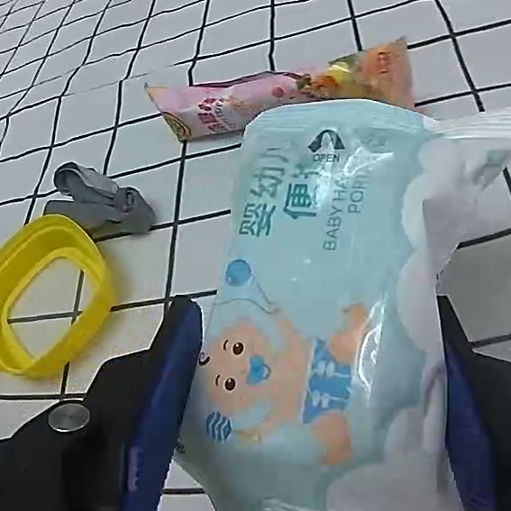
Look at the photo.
[request] Hey, how wide's the scrap at [109, 198]? Use cm. Digits only.
[reply] 2.8
